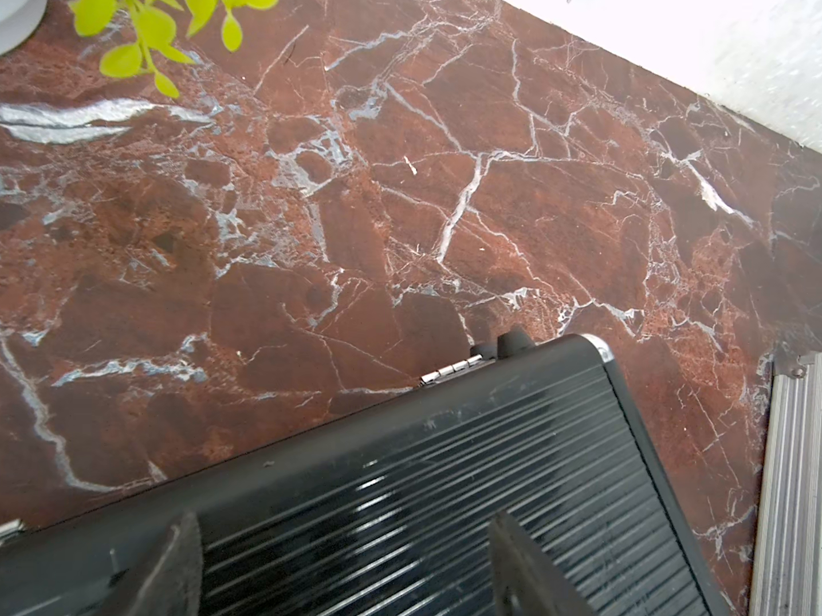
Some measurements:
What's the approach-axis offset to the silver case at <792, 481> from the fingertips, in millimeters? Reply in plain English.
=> In the gripper's forward direction, the gap from the tips to the silver case at <792, 481> measures 117 millimeters.
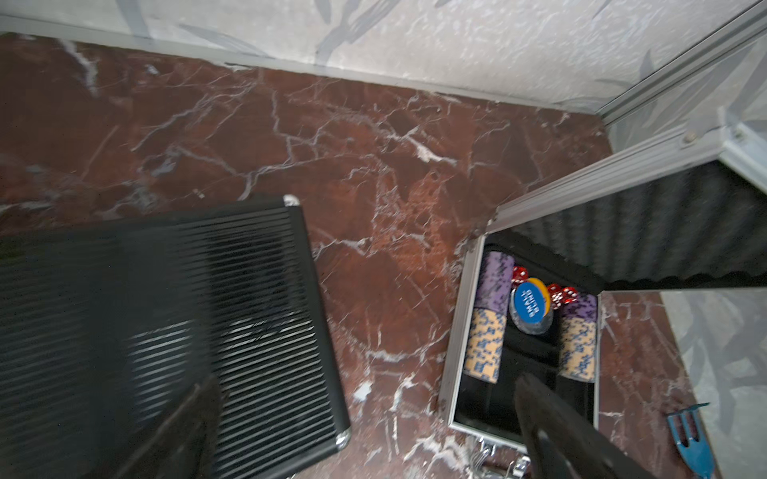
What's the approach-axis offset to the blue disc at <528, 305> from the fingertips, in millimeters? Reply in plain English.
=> In the gripper's forward direction, the gap from the tips to the blue disc at <528, 305> measures 207 millimeters.
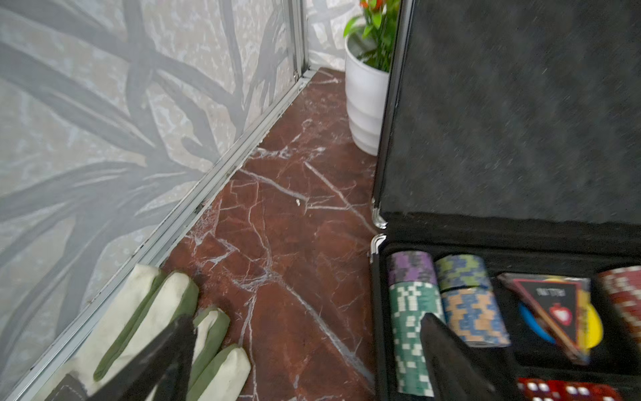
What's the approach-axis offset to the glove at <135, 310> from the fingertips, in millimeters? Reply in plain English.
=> In the gripper's forward direction, the gap from the tips to the glove at <135, 310> measures 71 millimeters.
